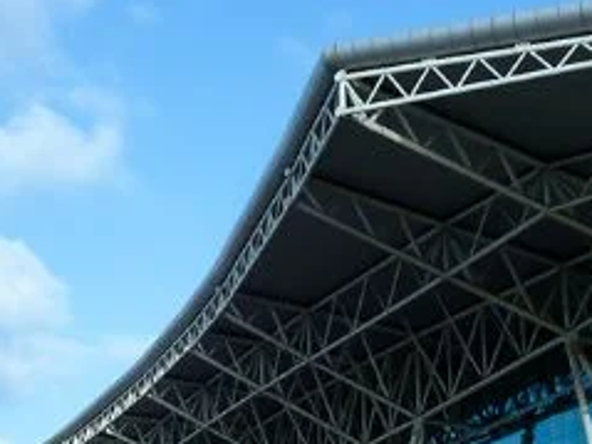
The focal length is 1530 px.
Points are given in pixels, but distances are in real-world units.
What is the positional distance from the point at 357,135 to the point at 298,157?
2810 mm

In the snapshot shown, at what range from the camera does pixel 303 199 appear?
46267mm

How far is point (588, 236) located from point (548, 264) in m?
3.89

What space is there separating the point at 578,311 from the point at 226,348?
1768 centimetres

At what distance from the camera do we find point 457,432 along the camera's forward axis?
7253 centimetres

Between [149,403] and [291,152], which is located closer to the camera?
[291,152]

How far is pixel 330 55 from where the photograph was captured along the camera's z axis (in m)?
38.2

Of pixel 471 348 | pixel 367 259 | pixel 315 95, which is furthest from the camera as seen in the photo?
pixel 471 348

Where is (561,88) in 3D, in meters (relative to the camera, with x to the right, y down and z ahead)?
(6.65, -3.35, 39.24)

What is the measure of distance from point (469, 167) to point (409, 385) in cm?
2804

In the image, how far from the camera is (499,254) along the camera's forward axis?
174ft

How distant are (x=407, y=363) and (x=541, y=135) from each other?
25.4 m

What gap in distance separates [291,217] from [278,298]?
11408 mm

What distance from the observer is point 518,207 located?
47.7 metres

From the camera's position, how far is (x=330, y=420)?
237 feet

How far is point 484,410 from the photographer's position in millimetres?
70469

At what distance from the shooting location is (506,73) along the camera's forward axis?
37.6 m

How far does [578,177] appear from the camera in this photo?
45776 millimetres

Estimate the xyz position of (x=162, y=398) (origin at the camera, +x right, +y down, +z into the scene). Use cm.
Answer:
(-654, 860, 7415)

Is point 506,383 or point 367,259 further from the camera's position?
point 506,383

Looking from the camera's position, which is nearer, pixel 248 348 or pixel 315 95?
pixel 315 95

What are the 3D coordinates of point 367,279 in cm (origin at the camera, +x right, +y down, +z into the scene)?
(260, 209, 5586)

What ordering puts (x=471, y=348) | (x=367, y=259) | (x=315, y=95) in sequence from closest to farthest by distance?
(x=315, y=95) → (x=367, y=259) → (x=471, y=348)
